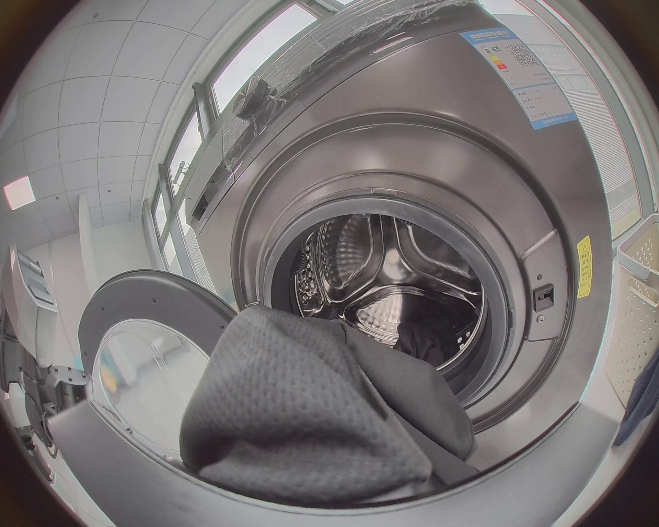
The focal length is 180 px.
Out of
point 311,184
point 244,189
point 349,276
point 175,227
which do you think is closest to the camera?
point 311,184

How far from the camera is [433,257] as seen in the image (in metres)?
0.388

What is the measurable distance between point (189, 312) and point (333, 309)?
0.391 m

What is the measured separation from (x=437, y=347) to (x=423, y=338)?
1.43 inches

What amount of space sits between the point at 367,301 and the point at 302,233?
0.371m

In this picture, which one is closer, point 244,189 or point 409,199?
point 409,199

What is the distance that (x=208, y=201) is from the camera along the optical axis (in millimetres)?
268

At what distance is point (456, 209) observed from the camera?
12.2 cm

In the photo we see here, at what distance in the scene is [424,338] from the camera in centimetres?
32.5

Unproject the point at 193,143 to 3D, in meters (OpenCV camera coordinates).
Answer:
(-1.523, -1.335, 1.437)

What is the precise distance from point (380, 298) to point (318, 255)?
0.232 meters

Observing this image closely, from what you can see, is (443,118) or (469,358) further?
(469,358)

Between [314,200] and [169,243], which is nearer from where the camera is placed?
[314,200]

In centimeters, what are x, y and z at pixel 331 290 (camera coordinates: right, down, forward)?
(0.6, 8.9, 57.5)

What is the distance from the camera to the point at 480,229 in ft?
0.383

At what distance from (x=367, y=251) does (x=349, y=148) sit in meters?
0.343

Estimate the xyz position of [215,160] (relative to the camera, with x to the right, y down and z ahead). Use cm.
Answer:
(-17.8, -16.0, 22.4)

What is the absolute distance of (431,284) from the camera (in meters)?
0.400

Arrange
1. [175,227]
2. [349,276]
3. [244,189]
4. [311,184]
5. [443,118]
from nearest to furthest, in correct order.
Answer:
[443,118]
[311,184]
[244,189]
[349,276]
[175,227]

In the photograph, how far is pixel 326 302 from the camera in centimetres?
58.0

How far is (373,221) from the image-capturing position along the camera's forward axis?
0.445 metres

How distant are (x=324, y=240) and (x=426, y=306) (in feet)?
1.138

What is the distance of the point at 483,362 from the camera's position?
140mm
